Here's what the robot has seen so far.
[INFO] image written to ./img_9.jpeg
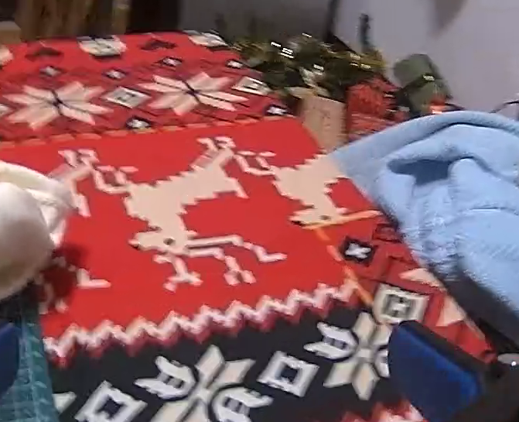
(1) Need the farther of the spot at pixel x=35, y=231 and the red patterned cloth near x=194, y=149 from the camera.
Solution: red patterned cloth near x=194, y=149
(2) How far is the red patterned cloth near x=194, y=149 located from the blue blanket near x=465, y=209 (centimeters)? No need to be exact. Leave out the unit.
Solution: 22
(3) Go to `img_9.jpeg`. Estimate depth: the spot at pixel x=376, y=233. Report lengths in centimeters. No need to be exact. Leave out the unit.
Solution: 40
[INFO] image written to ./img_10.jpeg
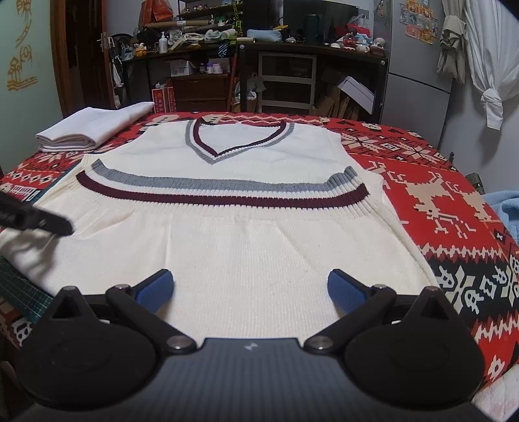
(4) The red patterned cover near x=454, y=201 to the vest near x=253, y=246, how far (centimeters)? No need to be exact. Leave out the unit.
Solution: 29
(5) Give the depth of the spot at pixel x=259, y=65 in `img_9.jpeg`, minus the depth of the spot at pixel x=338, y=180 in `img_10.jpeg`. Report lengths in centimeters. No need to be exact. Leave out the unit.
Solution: 137
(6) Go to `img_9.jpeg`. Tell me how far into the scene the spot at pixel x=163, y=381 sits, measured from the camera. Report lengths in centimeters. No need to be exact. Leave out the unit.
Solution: 28
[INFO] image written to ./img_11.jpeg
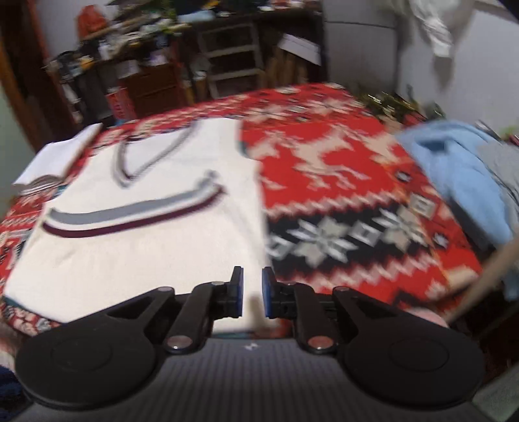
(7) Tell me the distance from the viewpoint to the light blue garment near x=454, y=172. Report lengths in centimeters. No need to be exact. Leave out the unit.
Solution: 23
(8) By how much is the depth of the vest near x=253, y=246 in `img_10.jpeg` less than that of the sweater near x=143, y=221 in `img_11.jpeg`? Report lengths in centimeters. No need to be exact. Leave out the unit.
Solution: 10
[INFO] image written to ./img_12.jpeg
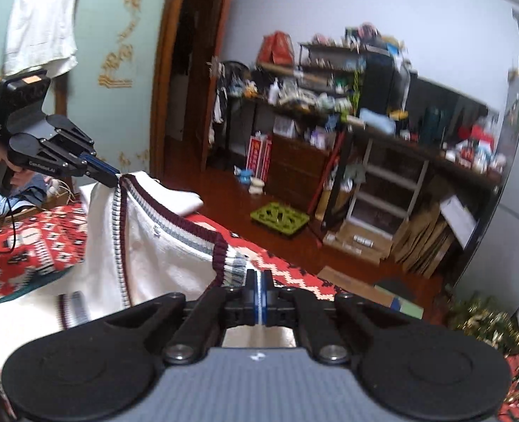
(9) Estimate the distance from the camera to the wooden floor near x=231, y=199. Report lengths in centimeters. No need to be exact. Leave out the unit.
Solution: 195
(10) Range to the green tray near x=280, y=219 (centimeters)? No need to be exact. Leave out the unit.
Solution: 166
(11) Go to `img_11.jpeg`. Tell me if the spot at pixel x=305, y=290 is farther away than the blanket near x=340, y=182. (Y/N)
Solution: N
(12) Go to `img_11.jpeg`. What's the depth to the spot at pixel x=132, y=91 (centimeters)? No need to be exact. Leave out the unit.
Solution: 163
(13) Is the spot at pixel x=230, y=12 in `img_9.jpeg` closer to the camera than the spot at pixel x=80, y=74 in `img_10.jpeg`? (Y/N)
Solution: Y
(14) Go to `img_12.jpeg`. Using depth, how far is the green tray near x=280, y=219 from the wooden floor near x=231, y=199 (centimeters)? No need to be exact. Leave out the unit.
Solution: 47
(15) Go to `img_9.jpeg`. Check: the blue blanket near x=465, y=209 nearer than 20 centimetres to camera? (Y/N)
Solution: N
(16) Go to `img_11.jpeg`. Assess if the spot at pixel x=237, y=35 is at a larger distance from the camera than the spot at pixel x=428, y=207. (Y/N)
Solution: Y
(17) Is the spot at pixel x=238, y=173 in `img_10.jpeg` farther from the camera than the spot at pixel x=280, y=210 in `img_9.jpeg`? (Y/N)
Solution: N
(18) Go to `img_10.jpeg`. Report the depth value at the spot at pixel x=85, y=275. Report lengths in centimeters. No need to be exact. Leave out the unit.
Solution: 15
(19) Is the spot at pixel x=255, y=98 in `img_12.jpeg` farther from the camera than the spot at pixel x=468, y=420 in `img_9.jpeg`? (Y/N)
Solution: Y
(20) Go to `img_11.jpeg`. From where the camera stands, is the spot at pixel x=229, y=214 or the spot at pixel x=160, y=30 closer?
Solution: spot at pixel x=229, y=214
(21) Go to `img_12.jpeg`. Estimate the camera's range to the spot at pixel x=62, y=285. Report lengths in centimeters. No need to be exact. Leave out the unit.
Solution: 33
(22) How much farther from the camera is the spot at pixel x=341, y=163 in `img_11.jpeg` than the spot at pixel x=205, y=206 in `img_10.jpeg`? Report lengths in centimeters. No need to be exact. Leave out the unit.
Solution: 9
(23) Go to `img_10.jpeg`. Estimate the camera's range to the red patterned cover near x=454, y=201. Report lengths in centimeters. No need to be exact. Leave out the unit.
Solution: 24
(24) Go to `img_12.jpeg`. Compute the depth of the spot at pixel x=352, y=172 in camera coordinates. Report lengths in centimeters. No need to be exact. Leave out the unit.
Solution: 166
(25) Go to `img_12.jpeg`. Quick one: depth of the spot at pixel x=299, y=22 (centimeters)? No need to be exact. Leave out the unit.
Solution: 177
